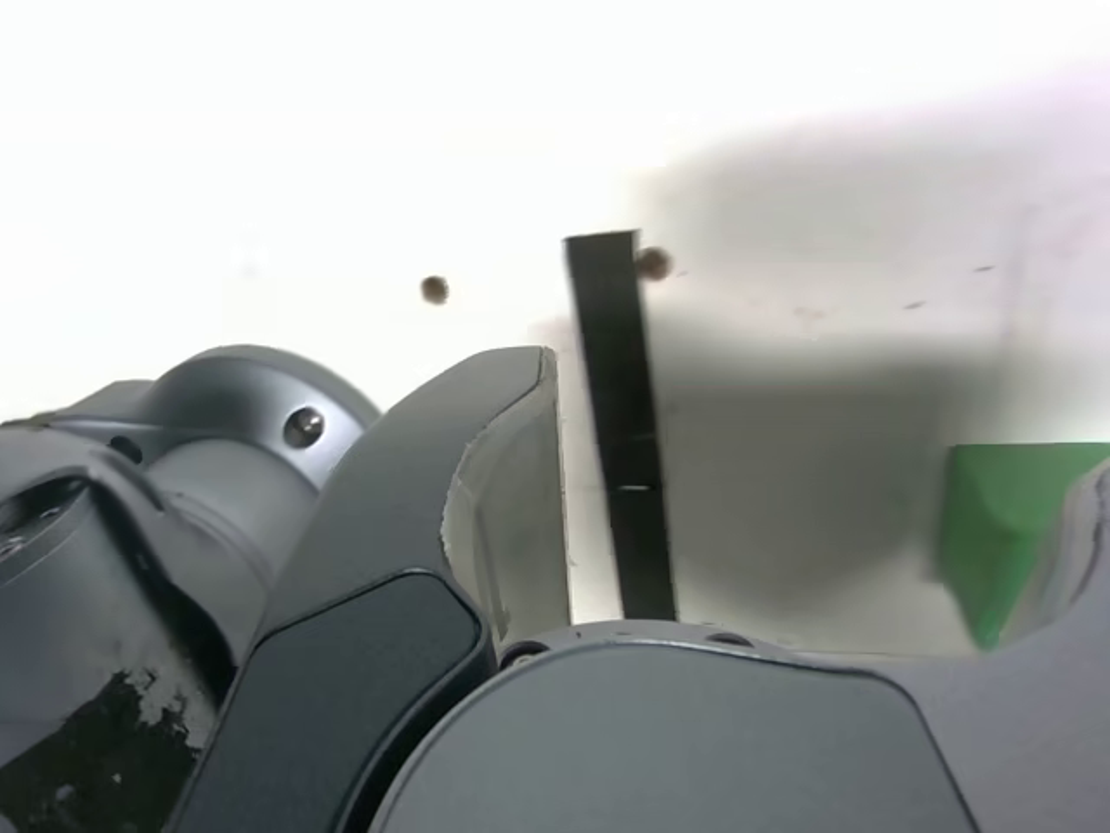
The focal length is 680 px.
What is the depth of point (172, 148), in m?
0.195
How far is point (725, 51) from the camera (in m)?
0.156
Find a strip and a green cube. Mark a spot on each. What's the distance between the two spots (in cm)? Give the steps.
Strip: pixel (623, 434), depth ≈ 21.0 cm
Green cube: pixel (1012, 519), depth ≈ 15.8 cm
Gap across the image ≈ 8.8 cm
Depth gap = 21.0 − 15.8 = 5.2 cm
Distance = √(gap across the image² + depth gap²) = √(8.8² + 5.2²) = 10.2 cm
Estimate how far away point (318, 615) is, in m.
0.071
